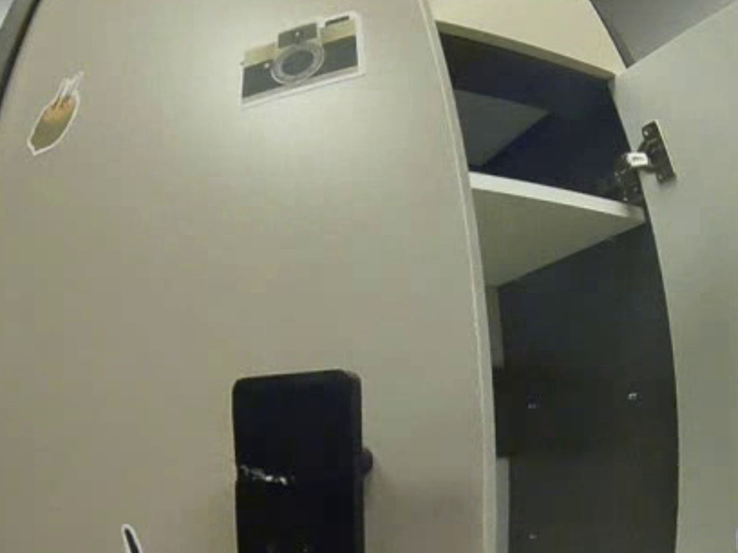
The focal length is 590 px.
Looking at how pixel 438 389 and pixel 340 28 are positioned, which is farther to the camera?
pixel 340 28

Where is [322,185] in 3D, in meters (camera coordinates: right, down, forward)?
(-0.013, -0.031, 0.167)

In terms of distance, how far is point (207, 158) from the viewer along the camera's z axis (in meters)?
0.176

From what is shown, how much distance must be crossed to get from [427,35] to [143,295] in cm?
13.6

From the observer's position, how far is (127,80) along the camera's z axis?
0.644ft

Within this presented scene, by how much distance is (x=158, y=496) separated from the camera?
0.142 m

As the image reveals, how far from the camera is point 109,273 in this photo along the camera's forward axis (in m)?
0.170

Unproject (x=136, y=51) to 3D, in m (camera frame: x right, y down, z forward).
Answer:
(-0.085, -0.106, 0.201)

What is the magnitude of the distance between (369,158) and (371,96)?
1.08 inches

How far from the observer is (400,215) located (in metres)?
0.160

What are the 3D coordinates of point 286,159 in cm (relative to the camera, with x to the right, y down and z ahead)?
(-2.4, -4.1, 17.1)

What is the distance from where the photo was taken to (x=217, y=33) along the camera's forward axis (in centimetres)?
19.7

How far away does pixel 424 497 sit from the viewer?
0.134 meters

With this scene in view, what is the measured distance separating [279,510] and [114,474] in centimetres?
7.0

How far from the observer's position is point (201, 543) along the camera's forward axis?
5.34 inches

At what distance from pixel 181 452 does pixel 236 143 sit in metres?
0.108

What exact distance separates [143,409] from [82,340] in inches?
1.40

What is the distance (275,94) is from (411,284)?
8.6cm

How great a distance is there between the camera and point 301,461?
110 mm

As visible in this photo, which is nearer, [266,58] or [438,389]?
[438,389]
